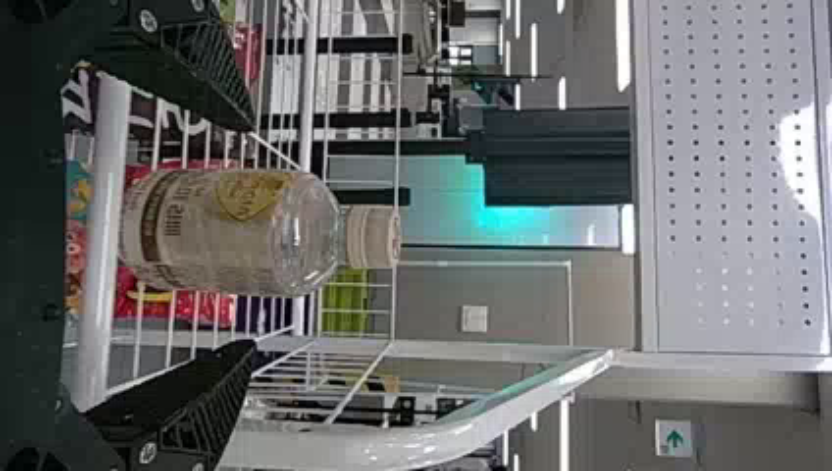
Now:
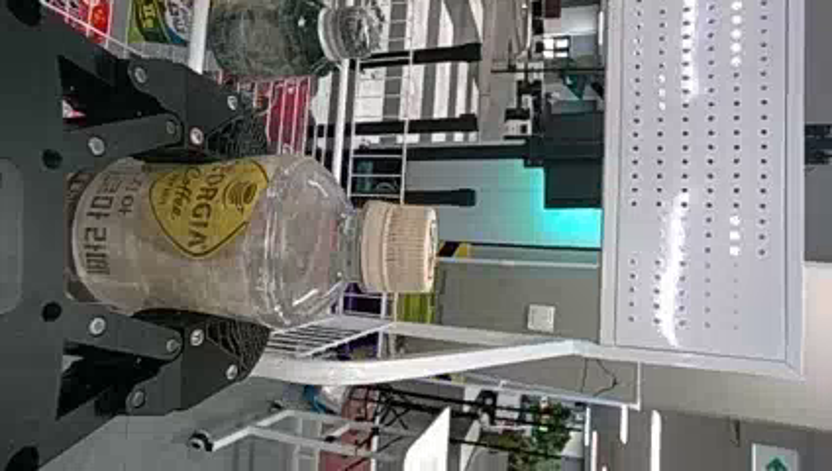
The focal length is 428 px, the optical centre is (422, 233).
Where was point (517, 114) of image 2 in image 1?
[427, 118]
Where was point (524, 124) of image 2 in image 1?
[434, 128]
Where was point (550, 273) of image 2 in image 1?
[482, 273]
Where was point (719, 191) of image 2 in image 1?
[754, 178]
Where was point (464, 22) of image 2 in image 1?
[376, 21]
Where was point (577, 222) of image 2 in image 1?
[506, 221]
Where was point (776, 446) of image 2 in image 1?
[674, 419]
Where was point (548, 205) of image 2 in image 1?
[488, 203]
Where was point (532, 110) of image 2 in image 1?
[442, 115]
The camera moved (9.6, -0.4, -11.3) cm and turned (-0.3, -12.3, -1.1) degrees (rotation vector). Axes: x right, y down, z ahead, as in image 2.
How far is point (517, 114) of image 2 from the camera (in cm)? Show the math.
Same point in image 1: (427, 118)
Lens distortion: small
Corrected for the turn = (427, 118) rotated by (0.3, 12.3, 1.1) degrees = (523, 114)
Parallax in x = 523 - 517 = 6 px, too small to triangulate
Depth: about 826.8 cm
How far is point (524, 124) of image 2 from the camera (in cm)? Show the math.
Same point in image 1: (434, 128)
Lens distortion: small
Corrected for the turn = (434, 128) rotated by (0.3, 12.3, 1.1) degrees = (530, 124)
Parallax in x = 530 - 524 = 6 px, too small to triangulate
Depth: about 841.1 cm
